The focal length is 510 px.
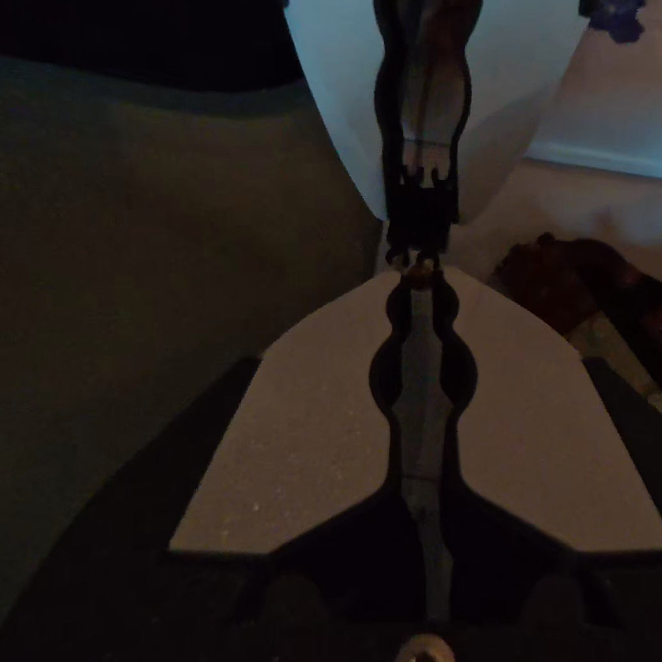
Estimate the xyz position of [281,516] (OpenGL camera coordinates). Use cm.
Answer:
(-0.5, -2.4, -7.1)

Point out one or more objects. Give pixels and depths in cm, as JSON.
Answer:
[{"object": "table", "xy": [82, 298], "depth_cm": 16.4}]

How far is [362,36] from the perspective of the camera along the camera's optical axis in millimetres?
118

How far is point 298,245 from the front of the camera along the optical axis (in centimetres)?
15.8

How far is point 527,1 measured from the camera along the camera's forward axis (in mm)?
102

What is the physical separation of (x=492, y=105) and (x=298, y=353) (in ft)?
0.238

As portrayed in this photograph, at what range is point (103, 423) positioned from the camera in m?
0.154

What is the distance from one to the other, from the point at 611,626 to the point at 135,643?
5.2 centimetres

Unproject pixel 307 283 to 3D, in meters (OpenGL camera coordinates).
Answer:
(-0.005, 0.014, -0.155)

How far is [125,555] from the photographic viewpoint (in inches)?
2.74

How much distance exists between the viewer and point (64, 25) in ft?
0.572

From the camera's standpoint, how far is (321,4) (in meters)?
0.119

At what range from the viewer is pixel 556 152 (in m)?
0.150
